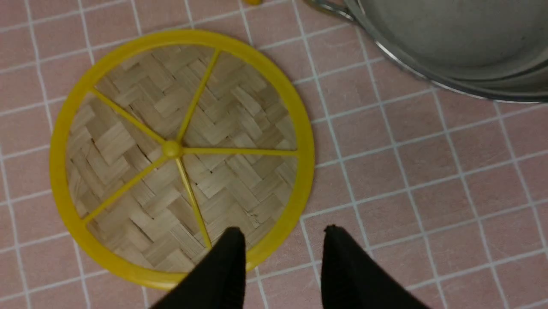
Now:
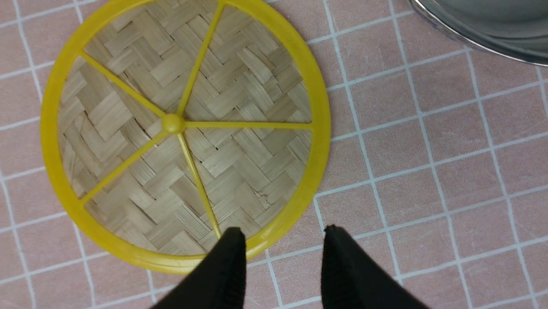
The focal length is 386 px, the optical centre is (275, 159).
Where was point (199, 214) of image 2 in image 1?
[194, 233]
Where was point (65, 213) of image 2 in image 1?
[67, 232]
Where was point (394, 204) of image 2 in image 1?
[374, 226]
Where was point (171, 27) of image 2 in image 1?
[173, 67]
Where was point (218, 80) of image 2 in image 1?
[214, 112]
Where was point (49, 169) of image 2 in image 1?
[54, 192]
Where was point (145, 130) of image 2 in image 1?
[147, 155]
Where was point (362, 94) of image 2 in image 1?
[342, 127]
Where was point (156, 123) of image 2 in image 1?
[156, 149]
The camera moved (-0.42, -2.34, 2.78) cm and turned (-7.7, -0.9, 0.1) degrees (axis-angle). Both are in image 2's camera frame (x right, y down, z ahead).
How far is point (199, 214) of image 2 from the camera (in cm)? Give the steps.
Same point in image 1: (194, 233)
Lens distortion: small
Corrected for the turn = (194, 233) rotated by (7.7, 0.9, -0.1) degrees = (202, 180)
Shift in y = 180 − 214 = -34 px
Pixels from centre = 180 − 159 = 21 px
Depth = (focal length × move down − pixels from centre × move ahead) / shift = (386 × (-2.34) − 21 × 2.78) / (-34) = (-903.24 − 58.38) / (-34) = -961.62 / (-34) = 28.3 cm
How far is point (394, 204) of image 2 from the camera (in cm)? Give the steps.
Same point in image 1: (374, 226)
Lens distortion: small
Corrected for the turn = (374, 226) rotated by (7.7, 0.9, -0.1) degrees = (379, 173)
Shift in y = 173 − 204 = -31 px
Pixels from centre = 173 − 159 = 14 px
Depth = (focal length × move down − pixels from centre × move ahead) / shift = (386 × (-2.34) − 14 × 2.78) / (-31) = (-903.24 − 38.92) / (-31) = -942.16 / (-31) = 30.4 cm
